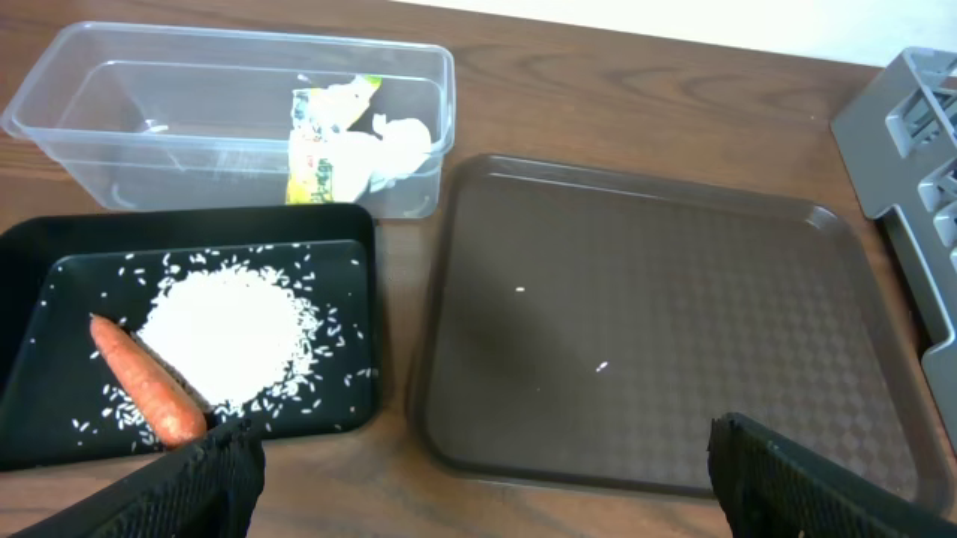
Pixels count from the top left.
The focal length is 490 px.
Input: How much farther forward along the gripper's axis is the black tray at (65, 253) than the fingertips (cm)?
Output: 28.0 cm
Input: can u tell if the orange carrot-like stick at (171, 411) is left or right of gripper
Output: Left
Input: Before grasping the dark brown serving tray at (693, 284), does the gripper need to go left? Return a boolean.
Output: False
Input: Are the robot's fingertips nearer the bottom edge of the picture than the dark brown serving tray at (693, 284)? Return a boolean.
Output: True
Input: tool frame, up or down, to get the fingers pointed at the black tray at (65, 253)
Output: Down
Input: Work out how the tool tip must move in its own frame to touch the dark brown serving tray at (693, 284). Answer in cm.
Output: Right by 19.1 cm / down by 13.4 cm / forward by 31.9 cm
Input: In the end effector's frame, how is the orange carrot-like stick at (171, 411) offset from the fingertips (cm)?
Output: Left by 20.1 cm / down by 14.8 cm / forward by 16.9 cm
